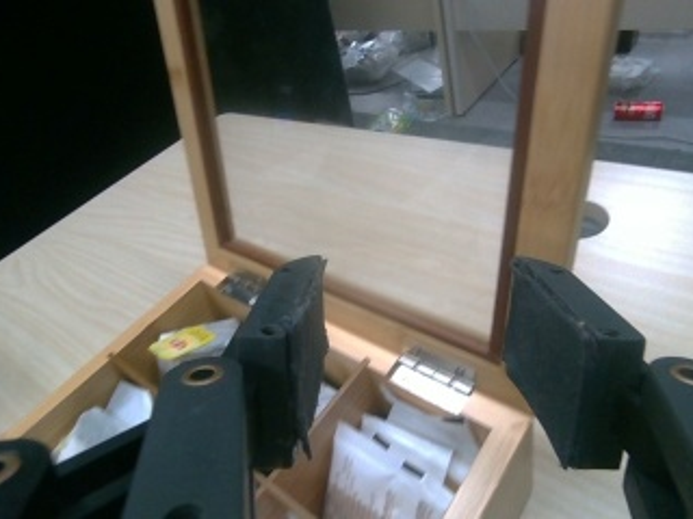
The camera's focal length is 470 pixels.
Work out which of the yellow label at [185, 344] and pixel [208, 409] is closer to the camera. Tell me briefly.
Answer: Checking the yellow label at [185, 344] against pixel [208, 409], the one with less depth is pixel [208, 409].
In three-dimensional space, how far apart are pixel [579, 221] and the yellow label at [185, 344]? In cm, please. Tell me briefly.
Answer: Pixel [579, 221] and the yellow label at [185, 344] are 21.9 cm apart.
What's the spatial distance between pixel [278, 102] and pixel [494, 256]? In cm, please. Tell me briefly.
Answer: Pixel [278, 102] and pixel [494, 256] sit about 13.0 cm from each other.
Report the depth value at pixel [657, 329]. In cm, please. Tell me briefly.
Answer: From where the picture was taken, pixel [657, 329] is about 27.9 cm away.
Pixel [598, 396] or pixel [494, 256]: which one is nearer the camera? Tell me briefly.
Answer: Looking at pixel [598, 396] and pixel [494, 256], the camera sits closer to pixel [598, 396].
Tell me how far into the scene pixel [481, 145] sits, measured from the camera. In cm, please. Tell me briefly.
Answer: The range from the camera to pixel [481, 145] is 16.8 cm.
